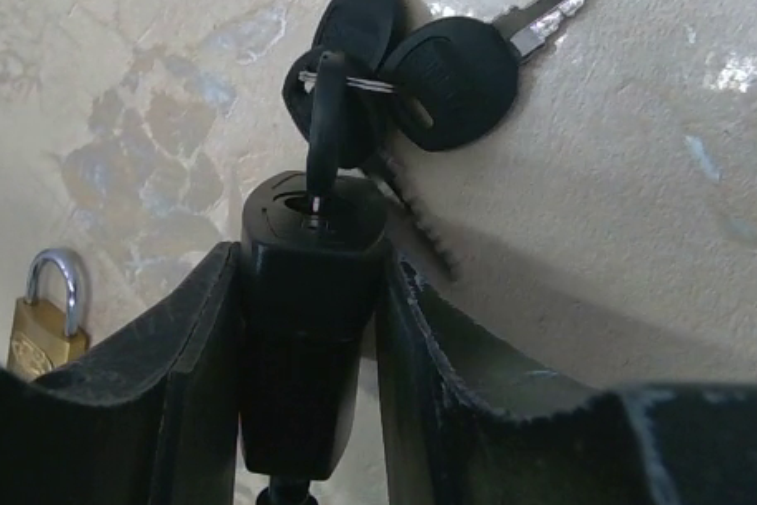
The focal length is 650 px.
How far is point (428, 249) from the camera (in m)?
0.155
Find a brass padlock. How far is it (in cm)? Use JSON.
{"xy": [48, 338], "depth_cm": 23.3}
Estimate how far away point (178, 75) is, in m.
0.202
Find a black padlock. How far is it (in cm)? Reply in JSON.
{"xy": [313, 267], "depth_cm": 12.0}
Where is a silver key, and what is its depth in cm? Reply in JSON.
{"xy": [527, 27], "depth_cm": 13.8}
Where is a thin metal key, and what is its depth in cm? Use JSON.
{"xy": [361, 24], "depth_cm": 15.0}
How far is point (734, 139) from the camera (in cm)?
11.8
